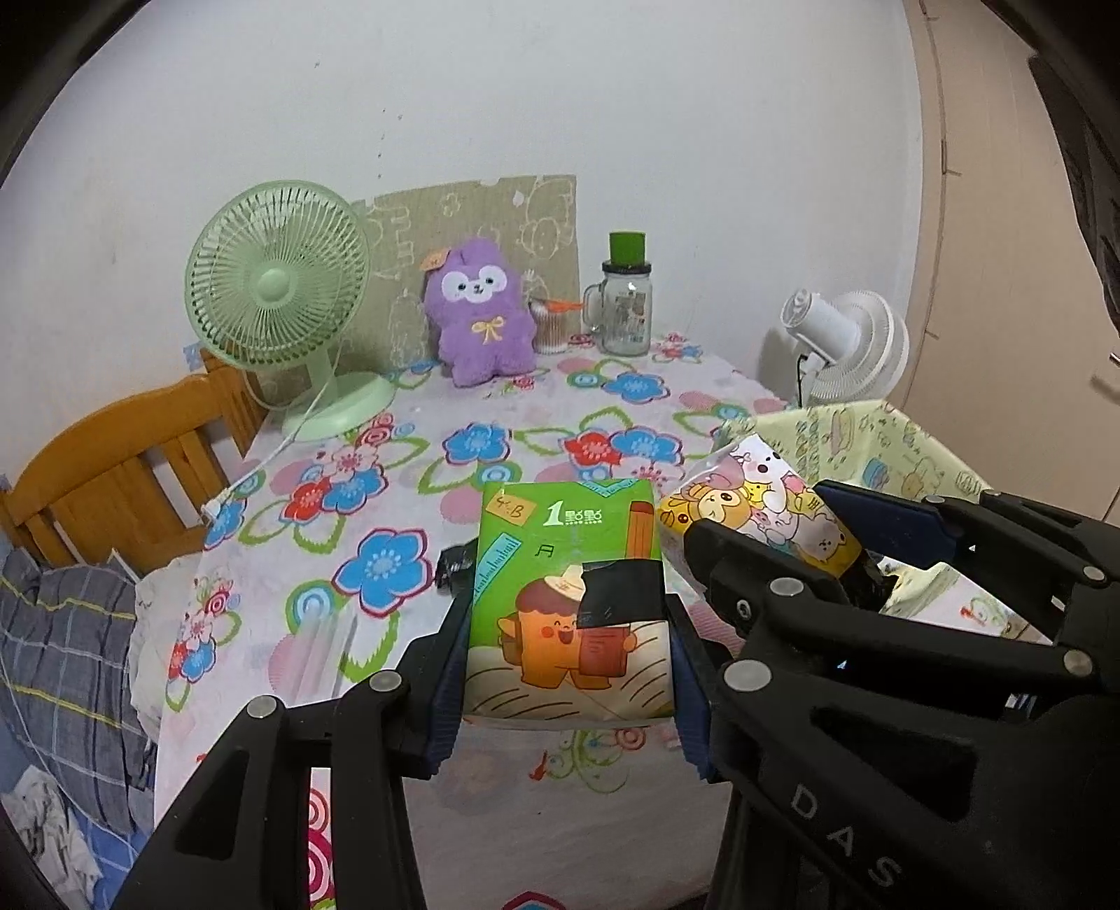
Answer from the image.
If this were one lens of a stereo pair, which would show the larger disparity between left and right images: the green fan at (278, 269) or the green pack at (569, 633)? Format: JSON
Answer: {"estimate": "the green pack"}
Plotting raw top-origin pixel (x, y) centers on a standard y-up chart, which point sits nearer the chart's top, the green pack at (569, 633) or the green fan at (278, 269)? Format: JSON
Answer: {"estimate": "the green pack"}
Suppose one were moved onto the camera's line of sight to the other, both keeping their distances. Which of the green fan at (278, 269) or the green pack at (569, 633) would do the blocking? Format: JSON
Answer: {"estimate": "the green pack"}
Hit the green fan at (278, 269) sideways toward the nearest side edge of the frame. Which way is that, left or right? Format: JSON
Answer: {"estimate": "left"}
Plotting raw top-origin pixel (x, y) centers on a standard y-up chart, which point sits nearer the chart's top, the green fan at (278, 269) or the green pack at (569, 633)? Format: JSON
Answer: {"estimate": "the green pack"}
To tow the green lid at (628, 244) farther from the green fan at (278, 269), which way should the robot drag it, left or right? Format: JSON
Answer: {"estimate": "right"}
